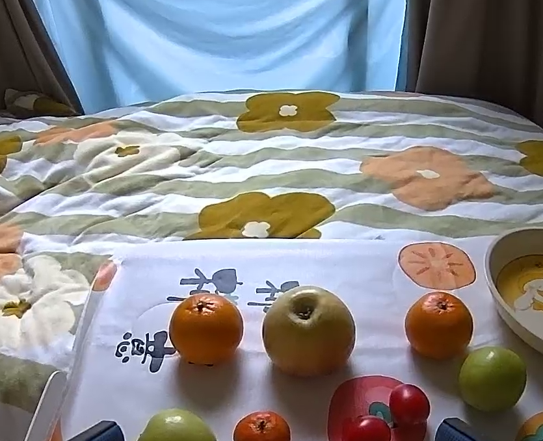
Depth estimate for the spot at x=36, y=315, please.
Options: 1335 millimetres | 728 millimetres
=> 728 millimetres
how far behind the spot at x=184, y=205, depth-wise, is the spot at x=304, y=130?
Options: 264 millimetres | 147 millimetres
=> 264 millimetres
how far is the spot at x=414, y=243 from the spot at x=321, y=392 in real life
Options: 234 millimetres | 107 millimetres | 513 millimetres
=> 234 millimetres
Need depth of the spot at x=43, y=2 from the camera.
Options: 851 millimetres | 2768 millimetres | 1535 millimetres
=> 1535 millimetres
